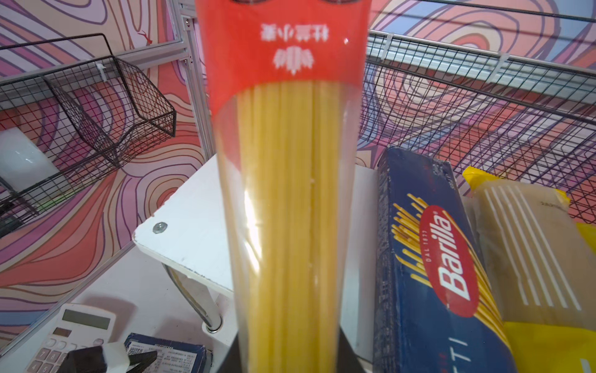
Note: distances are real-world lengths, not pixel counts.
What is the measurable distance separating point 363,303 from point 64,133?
545mm

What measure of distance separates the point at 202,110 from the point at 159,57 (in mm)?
171

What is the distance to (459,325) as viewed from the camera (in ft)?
0.387

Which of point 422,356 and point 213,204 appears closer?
point 422,356

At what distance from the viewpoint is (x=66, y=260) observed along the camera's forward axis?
0.459 metres

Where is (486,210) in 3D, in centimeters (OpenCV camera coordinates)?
(19.6, 2.2, 20.6)

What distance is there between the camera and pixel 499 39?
0.313 meters

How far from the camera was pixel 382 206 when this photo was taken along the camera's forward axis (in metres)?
0.198

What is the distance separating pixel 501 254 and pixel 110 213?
69.8 centimetres

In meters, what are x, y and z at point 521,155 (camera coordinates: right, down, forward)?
(0.406, -0.050, 0.363)

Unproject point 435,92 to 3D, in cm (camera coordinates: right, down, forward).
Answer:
(25.9, -15.3, 36.5)

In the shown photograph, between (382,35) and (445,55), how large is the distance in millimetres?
103

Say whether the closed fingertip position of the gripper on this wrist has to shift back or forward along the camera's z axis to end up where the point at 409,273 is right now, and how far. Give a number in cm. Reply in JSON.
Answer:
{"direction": "forward", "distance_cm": 4.7}

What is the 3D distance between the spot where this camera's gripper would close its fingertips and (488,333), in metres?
0.116

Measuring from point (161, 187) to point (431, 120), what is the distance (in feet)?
2.276

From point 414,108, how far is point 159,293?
65.1 centimetres

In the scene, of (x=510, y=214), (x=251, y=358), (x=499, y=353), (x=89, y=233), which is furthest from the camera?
(x=89, y=233)

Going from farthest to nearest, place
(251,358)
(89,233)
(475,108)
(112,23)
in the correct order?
(89,233)
(112,23)
(475,108)
(251,358)

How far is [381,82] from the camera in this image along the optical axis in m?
0.399

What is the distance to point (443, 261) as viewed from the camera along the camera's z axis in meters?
0.144

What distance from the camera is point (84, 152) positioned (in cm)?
41.4

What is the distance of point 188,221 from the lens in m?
0.193

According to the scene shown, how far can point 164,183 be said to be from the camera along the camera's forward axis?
0.622 metres

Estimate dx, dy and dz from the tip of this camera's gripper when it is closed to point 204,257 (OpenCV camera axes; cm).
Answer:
(-7.0, 0.4, 7.7)

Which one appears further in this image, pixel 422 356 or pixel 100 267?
pixel 100 267

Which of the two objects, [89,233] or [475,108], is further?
[89,233]

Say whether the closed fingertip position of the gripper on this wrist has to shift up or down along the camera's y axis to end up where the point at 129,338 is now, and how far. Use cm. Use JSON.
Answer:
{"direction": "down", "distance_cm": 19.0}
